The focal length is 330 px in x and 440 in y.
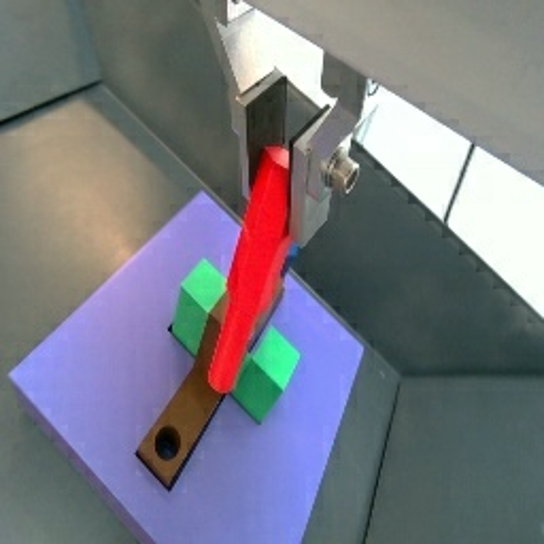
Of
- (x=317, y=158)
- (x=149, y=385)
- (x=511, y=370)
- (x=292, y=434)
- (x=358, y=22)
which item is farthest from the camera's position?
(x=511, y=370)

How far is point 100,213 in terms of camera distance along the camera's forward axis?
39.0 cm

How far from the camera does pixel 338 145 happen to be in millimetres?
114

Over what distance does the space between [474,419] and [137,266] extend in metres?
0.373

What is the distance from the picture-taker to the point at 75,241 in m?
0.363

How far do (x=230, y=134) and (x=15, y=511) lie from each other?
0.359m

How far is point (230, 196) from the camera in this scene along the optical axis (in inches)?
18.34

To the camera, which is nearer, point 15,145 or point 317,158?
point 317,158

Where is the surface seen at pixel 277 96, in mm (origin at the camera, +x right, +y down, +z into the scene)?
(5, -55, 138)

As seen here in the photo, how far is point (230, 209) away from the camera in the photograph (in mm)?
472

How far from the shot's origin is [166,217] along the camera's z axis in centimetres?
42.2

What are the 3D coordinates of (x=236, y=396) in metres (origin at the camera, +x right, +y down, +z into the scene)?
(-0.025, 0.081, 0.285)

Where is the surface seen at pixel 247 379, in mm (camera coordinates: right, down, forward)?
(-15, 65, 266)

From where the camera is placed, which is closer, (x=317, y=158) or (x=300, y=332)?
(x=317, y=158)

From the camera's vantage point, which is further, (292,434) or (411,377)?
(411,377)

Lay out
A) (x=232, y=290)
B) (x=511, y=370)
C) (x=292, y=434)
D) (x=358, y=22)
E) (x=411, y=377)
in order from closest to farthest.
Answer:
1. (x=358, y=22)
2. (x=232, y=290)
3. (x=292, y=434)
4. (x=511, y=370)
5. (x=411, y=377)

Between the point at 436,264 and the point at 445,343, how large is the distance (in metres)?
0.079

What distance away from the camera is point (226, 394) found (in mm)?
290

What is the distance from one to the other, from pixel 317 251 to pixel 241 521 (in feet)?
0.871

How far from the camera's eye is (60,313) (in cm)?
32.2

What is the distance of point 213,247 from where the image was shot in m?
0.358

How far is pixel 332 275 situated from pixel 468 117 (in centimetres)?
38.1

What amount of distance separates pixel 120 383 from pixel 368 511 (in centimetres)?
26.7
